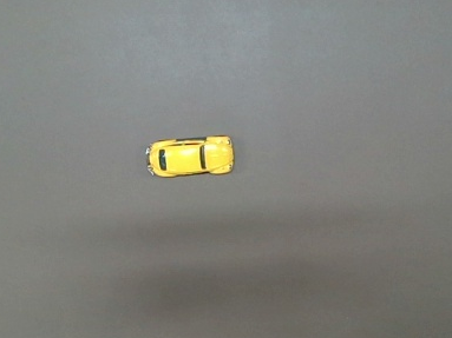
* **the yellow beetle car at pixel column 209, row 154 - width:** 5 cm
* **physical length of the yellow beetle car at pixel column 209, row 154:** 11 cm
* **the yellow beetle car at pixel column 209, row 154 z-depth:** 57 cm
